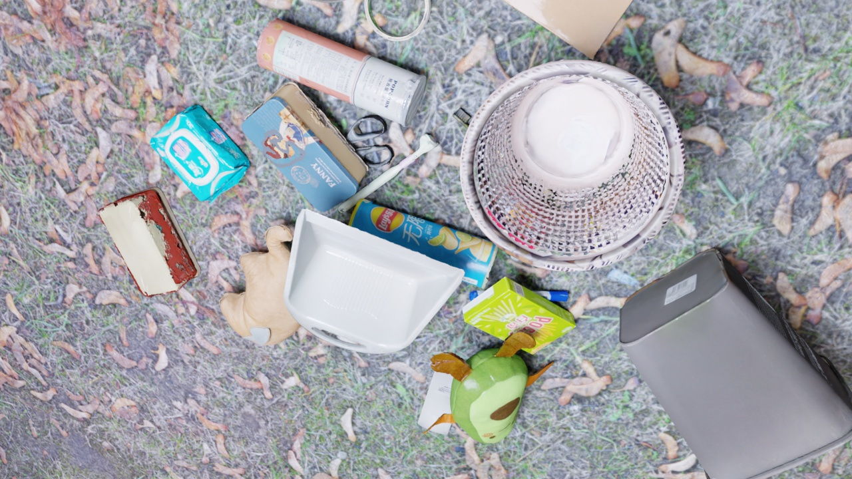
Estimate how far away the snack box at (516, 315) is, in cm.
87.1
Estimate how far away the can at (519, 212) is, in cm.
82.7
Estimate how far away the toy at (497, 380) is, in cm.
91.6
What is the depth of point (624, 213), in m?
0.76
